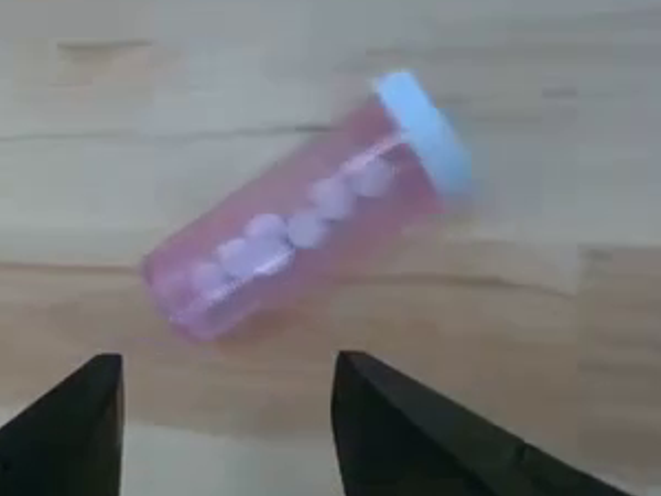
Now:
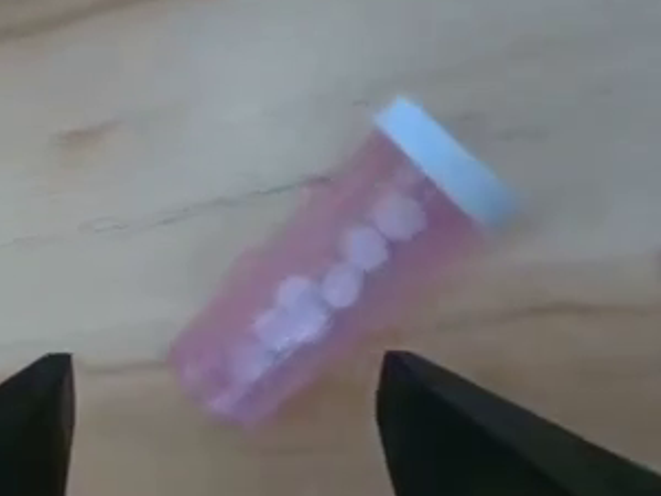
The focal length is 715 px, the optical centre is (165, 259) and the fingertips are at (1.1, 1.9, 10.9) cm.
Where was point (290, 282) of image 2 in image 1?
[262, 218]
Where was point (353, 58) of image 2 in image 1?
[364, 25]
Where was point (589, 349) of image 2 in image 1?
[508, 323]
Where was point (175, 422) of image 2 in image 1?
[140, 326]
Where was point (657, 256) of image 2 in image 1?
[581, 251]
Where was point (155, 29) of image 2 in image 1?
out of view
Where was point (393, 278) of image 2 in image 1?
[355, 231]
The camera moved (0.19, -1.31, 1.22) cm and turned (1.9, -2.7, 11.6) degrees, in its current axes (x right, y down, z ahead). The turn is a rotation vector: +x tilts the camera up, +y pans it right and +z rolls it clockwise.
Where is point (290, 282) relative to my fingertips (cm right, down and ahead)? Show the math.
Same point in image 1: (262, 218)
Lens distortion: small
Corrected for the turn = (262, 218) rotated by (-1.9, 2.7, -11.6) degrees = (288, 219)
Disparity in y = 219 - 282 = -63 px
Pixels from centre = 219 - 259 = -40 px
Depth = (focal length * move down - pixels from centre * move ahead) / disparity = (715 * (-1.31) - (-40) * 1.22) / (-63) = (-936.65 - (-48.8)) / (-63) = -887.85 / (-63) = 14.1 cm
Right of the camera = (x - centre x) * depth / focal length = (290 - 165) * 14.1 / 715 = 2.5 cm
Down from the camera = (y - centre y) * depth / focal length = (282 - 259) * 14.1 / 715 = 0.5 cm
Offset = (right, down, depth) - fingertips = (2.5, 0.5, 14.1) - (1.1, 1.9, 10.9) = (1.4, -1.4, 3.2) cm
Between the fingers? no
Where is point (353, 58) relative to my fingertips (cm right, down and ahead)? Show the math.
Same point in image 1: (364, 25)
Lens distortion: small
Corrected for the turn = (364, 25) rotated by (-1.9, 2.7, -11.6) degrees = (349, 10)
Disparity in y = 10 - 58 = -48 px
Pixels from centre = 10 - 259 = -249 px
Depth = (focal length * move down - pixels from centre * move ahead) / disparity = (715 * (-1.31) - (-249) * 1.22) / (-48) = (-936.65 - (-303.78)) / (-48) = -632.87 / (-48) = 13.2 cm
Right of the camera = (x - centre x) * depth / focal length = (353 - 165) * 13.2 / 715 = 3.5 cm
Down from the camera = (y - centre y) * depth / focal length = (58 - 259) * 13.2 / 715 = -3.7 cm
Offset = (right, down, depth) - fingertips = (3.5, -3.7, 13.2) - (1.1, 1.9, 10.9) = (2.4, -5.6, 2.3) cm
Between the fingers? no
